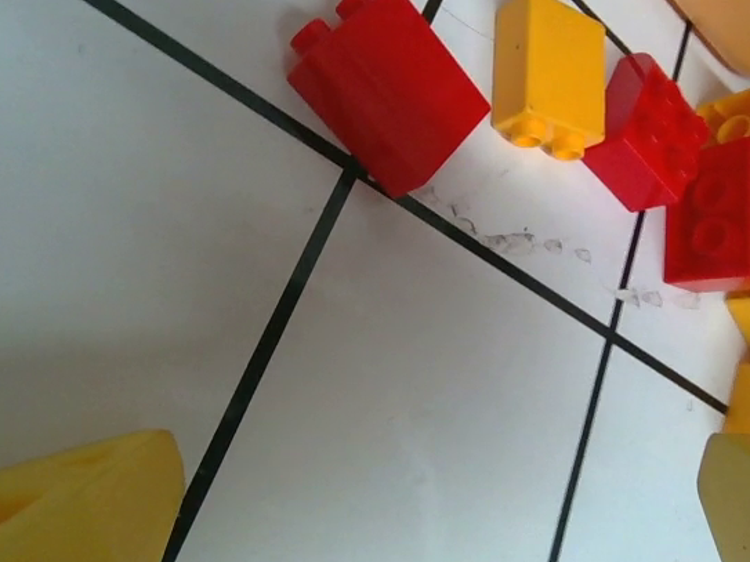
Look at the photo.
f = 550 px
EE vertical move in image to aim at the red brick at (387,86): up
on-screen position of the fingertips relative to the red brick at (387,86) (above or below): below
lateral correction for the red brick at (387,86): left
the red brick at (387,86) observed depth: 12 cm
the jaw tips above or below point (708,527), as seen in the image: above
